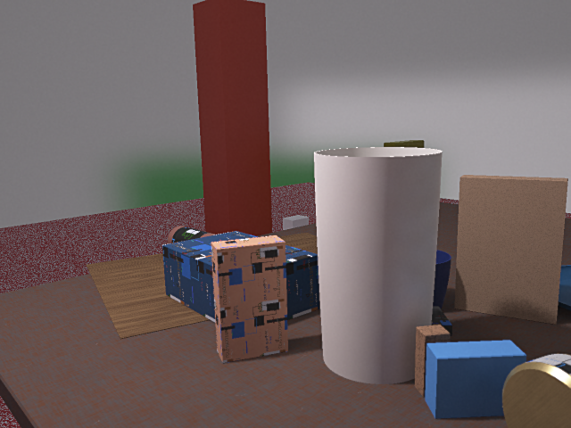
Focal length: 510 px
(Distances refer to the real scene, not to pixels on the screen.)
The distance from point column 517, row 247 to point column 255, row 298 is 13.0 inches.
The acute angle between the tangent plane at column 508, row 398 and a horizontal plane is 90°.
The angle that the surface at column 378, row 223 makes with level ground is 89°.
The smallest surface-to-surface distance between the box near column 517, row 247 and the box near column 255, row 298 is 9.7 inches.
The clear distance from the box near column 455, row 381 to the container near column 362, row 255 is 1.3 inches.
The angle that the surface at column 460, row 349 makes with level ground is 0°.
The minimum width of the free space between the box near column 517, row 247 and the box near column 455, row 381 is 7.8 inches.
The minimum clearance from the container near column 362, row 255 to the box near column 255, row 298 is 1.4 inches.
